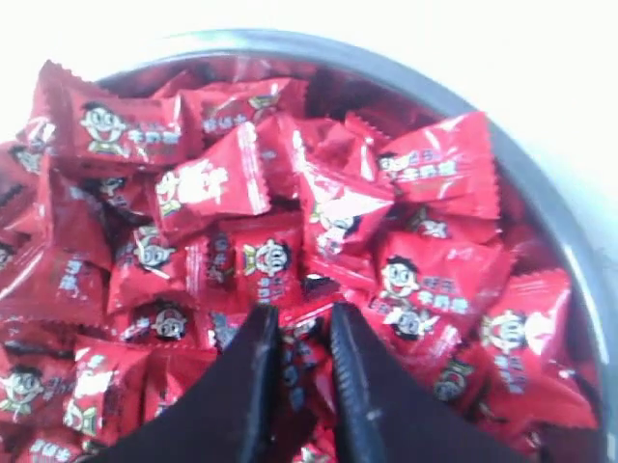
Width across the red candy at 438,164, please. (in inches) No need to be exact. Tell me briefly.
I'd say 1 in.

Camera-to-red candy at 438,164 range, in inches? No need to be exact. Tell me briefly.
Depth: 5 in.

